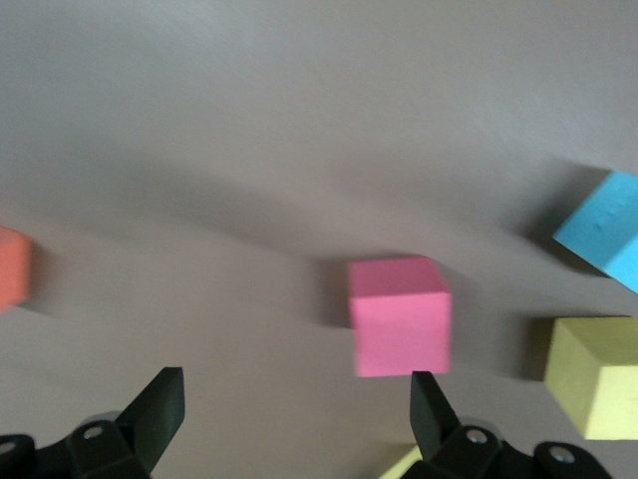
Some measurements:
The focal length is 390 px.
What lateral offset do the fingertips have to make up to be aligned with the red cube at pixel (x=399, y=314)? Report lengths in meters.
right 0.059

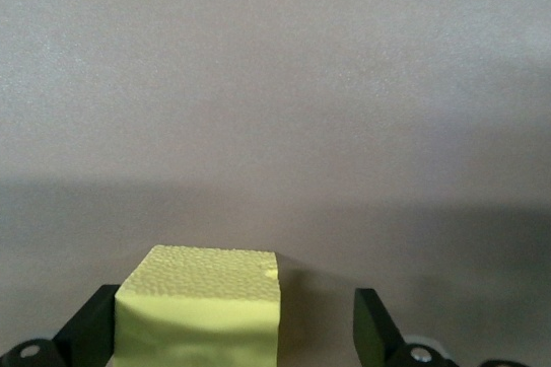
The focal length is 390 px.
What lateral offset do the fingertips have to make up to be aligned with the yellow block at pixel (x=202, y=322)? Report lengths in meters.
left 0.010

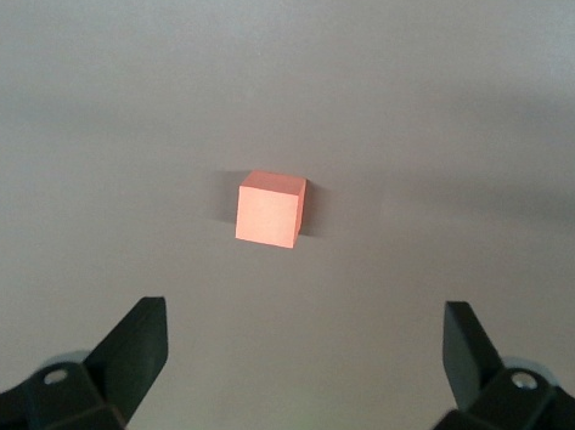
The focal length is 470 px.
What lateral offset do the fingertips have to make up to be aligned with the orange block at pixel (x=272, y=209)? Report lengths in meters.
left 0.055

